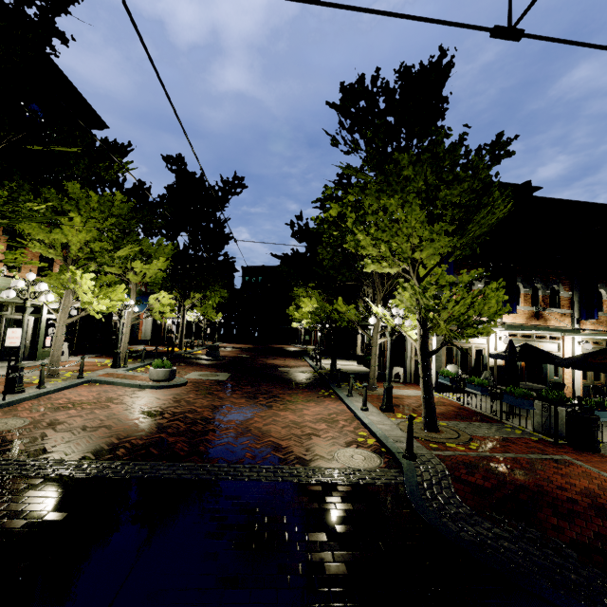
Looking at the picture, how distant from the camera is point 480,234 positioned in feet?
26.5

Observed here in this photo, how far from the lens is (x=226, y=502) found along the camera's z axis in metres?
4.52

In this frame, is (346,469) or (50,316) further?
(50,316)

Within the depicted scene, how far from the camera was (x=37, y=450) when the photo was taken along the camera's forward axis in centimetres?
584

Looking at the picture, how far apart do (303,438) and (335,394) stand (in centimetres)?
568

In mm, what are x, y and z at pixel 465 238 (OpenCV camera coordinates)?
(4271, -1716, 8016)

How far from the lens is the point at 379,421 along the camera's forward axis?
879 cm

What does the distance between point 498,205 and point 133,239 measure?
1409cm

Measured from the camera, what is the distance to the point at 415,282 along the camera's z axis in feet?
27.0

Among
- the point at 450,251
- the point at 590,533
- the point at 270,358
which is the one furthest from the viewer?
the point at 270,358

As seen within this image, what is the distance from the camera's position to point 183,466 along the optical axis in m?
5.56

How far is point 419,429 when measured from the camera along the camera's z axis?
828 cm

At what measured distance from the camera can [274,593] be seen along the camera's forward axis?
3.02 m

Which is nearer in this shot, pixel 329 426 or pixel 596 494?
pixel 596 494

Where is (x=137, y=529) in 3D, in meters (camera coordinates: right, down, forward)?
(-2.07, 2.83, 3.80)

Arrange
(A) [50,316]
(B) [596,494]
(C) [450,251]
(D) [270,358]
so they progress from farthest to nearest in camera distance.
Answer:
(D) [270,358] → (A) [50,316] → (C) [450,251] → (B) [596,494]

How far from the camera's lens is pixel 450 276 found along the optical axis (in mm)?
8836

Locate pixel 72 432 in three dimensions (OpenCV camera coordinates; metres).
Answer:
(-5.17, 2.90, 6.80)

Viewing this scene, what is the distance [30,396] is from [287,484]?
347 inches

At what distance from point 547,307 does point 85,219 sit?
20.6 meters

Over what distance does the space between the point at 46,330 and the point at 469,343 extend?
71.4ft

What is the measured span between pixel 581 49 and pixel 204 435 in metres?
123
